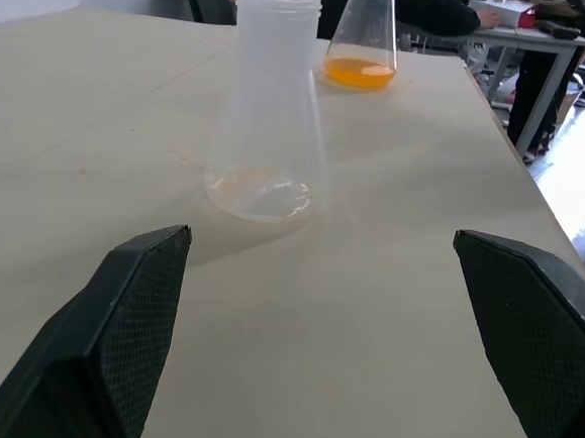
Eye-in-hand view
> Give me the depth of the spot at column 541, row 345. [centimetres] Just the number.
6.8
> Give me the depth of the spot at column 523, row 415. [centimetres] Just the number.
7.2
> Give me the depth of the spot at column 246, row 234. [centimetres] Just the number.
24.2
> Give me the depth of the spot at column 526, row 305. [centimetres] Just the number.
7.1
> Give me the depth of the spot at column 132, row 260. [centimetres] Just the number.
7.2
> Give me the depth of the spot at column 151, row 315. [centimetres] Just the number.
7.5
